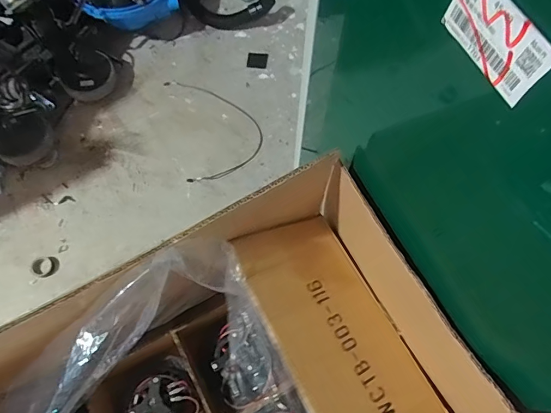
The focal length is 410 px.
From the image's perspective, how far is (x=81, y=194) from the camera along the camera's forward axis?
3.495ft

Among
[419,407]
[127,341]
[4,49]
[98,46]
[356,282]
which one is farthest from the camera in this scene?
[98,46]

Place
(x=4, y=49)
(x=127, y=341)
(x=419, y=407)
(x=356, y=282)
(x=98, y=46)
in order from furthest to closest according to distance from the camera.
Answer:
(x=98, y=46), (x=4, y=49), (x=356, y=282), (x=419, y=407), (x=127, y=341)

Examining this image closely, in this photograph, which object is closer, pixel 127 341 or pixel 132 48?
pixel 127 341

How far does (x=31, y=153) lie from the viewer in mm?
1074

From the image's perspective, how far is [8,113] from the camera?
3.428ft

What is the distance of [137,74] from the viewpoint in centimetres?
121.9

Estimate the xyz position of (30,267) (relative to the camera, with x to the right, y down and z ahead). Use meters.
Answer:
(-0.588, 0.147, 0.983)

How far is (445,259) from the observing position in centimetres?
53.6

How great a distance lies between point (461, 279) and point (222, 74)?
37.13 inches

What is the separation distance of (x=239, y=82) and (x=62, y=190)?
0.58 m

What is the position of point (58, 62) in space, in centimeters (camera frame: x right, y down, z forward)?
(-58.0, -38.4, 109.7)

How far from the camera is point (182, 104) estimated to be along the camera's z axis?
1181 millimetres

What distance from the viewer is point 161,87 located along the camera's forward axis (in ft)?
3.94

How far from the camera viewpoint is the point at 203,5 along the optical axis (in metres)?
1.31

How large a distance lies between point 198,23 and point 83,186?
63.7 centimetres

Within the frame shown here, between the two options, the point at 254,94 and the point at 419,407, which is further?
the point at 254,94

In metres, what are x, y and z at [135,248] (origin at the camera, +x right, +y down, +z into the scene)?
(-0.345, 0.104, 1.012)

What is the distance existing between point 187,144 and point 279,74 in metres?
0.35

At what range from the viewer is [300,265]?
0.56 m

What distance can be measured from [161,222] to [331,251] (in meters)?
0.56

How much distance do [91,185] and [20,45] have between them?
15.12 inches

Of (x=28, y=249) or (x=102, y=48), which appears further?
(x=102, y=48)
